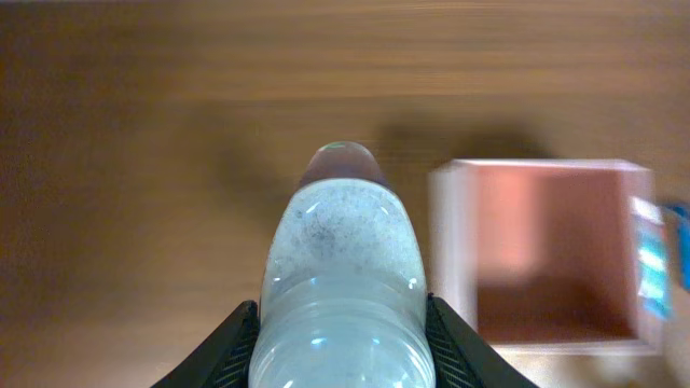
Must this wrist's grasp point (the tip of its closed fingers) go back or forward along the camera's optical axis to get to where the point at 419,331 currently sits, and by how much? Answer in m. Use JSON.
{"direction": "back", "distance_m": 0.018}

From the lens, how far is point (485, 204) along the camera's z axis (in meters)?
0.456

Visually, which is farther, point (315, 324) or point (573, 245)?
point (573, 245)

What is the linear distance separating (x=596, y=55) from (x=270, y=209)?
50.0 centimetres

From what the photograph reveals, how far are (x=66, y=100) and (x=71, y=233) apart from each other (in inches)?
6.77

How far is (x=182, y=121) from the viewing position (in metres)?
0.452

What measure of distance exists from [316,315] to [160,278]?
1.410 feet

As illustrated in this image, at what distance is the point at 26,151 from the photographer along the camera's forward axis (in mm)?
439

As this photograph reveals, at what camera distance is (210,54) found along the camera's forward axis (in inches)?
18.22

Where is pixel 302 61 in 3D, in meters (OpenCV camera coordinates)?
(-0.059, -0.178, 0.467)

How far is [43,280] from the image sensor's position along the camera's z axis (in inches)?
16.67

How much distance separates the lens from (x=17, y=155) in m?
0.438

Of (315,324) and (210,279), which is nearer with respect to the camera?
(315,324)

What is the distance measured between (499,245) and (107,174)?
51.0 cm

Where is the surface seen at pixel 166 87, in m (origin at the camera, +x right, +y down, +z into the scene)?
(-0.236, -0.140, 0.455)

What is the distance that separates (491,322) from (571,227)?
0.156 meters

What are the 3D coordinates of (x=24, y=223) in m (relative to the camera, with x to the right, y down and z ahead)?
(-0.400, 0.036, 0.429)

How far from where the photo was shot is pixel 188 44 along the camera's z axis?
0.463 metres

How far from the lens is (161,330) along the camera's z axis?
0.423 metres

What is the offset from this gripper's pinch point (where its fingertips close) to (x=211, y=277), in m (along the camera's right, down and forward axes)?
(-0.166, 0.069, 0.337)

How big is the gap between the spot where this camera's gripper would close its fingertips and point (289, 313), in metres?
0.025

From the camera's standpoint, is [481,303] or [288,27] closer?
[481,303]

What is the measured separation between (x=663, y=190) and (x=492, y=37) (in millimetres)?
313

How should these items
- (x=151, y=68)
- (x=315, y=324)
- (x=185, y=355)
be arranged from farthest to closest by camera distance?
(x=151, y=68) > (x=185, y=355) > (x=315, y=324)

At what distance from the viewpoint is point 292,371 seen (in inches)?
2.57

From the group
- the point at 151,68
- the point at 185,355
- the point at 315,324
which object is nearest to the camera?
the point at 315,324

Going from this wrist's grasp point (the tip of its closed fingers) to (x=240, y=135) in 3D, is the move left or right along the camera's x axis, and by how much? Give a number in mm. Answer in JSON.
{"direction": "left", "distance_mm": 136}
